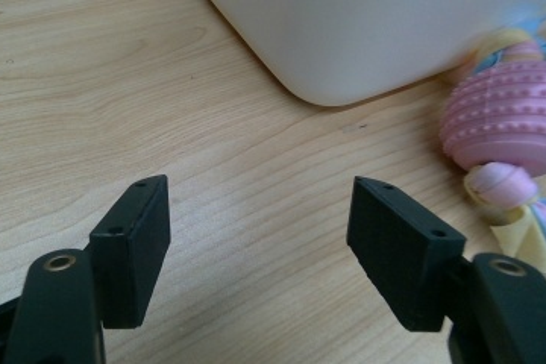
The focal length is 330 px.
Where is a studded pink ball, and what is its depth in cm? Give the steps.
Location: (496, 112)
Edges: (494, 65), (494, 161)
Size in pixels = 161 - 65 = 96 px
Real size ≈ 4.5 cm
Distance = focal length × real size / size in pixels = 330 × 4.5 / 96 = 15.5 cm
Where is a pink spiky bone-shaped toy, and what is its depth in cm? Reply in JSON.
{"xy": [493, 132], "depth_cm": 14.7}
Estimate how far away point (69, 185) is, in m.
0.15
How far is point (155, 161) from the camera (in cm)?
16.5
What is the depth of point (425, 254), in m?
0.07
